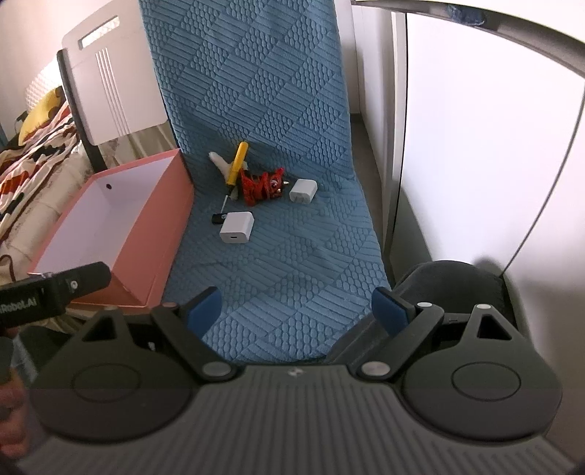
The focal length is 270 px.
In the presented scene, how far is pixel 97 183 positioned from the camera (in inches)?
22.40

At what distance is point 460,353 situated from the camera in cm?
5.6

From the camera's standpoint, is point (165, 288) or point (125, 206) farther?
point (125, 206)

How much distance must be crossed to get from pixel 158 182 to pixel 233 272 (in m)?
0.203

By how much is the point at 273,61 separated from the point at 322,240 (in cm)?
32.4

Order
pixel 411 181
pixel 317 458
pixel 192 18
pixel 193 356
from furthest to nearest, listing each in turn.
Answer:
pixel 411 181, pixel 192 18, pixel 193 356, pixel 317 458

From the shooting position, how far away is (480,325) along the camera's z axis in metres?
0.067

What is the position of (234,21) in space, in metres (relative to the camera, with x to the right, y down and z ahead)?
(-0.107, -0.357, 0.354)

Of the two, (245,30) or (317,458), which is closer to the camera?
(317,458)

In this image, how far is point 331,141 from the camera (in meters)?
0.503

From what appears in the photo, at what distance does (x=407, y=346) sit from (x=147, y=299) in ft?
1.239

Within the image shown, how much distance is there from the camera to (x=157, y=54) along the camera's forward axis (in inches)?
14.66

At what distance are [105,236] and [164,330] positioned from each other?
2.146ft

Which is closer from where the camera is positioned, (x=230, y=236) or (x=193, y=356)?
(x=193, y=356)

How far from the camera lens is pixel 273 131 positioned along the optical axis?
0.499m

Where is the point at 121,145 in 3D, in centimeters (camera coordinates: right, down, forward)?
(-53.5, -25.5, 67.2)

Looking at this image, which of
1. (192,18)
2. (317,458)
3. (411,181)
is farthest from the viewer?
(411,181)

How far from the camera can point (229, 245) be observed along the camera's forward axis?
1.484ft

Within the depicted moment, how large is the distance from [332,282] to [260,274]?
10.8cm

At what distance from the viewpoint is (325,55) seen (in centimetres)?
40.1

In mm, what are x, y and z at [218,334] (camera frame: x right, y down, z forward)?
(-107, 143, 340)

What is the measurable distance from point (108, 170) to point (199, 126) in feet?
0.968

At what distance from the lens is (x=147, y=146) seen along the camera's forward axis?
0.793m
